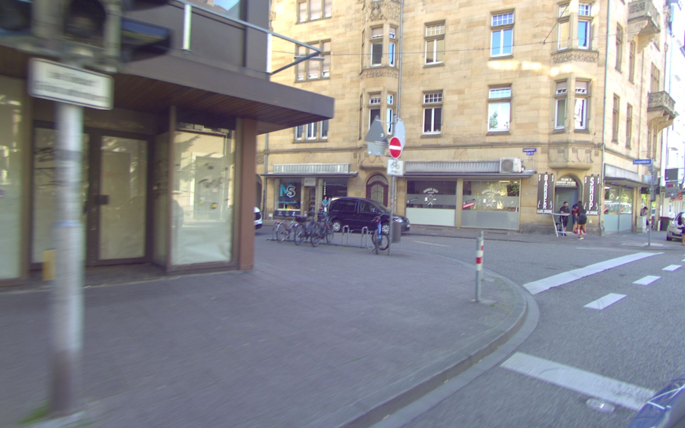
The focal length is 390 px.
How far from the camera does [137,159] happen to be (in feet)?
23.2

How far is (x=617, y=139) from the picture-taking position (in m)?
21.9

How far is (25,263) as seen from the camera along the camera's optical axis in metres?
6.10

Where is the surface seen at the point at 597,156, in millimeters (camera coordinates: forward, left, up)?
(20585, -13313, 2910)

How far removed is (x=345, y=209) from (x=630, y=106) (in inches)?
729

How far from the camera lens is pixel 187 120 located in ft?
21.9

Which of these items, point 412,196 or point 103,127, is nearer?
point 103,127

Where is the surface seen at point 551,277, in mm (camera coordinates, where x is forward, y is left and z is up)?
(8507, -4489, -1307)

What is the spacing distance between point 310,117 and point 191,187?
2430mm

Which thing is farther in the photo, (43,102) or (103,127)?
(103,127)

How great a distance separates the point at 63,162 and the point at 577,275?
10.1 m

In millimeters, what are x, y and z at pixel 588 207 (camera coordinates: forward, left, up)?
(20441, -12748, 345)

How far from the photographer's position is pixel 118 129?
6.84 m

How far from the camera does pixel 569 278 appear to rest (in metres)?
8.35

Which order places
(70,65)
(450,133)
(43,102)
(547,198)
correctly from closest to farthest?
(70,65) < (43,102) < (547,198) < (450,133)

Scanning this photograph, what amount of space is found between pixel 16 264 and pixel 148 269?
1.83 metres

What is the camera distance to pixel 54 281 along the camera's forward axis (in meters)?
5.70

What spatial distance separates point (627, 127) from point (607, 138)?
3.93 metres

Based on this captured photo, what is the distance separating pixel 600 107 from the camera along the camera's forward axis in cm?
2047

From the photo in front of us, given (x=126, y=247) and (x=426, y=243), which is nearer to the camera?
(x=126, y=247)

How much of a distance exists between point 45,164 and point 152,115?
5.99ft

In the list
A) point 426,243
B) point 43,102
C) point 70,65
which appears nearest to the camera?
point 70,65

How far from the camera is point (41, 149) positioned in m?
6.22
